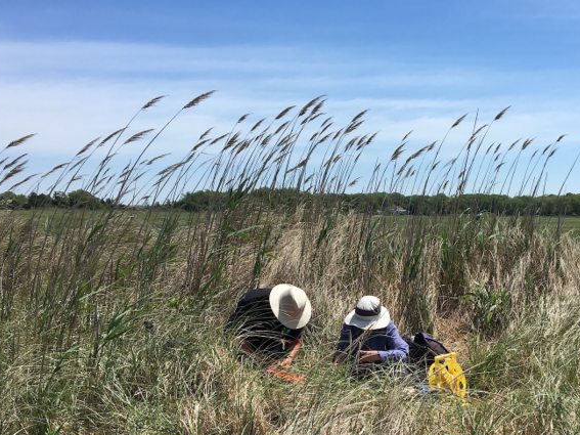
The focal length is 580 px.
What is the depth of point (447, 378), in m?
3.68
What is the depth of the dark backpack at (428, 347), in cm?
415.2
